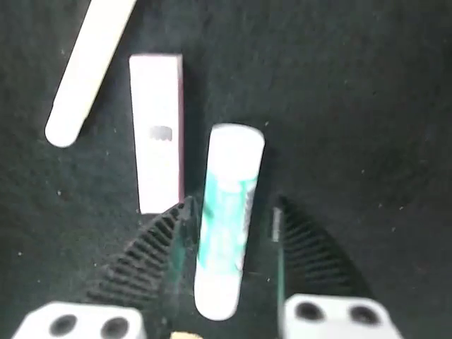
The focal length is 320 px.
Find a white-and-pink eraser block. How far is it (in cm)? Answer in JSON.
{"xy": [157, 130], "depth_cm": 11.9}
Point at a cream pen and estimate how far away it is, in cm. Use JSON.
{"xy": [88, 70], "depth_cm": 12.0}
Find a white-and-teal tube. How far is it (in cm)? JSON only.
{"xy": [226, 212], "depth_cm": 12.8}
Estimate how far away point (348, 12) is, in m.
0.116
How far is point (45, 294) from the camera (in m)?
0.170
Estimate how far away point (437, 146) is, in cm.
13.5
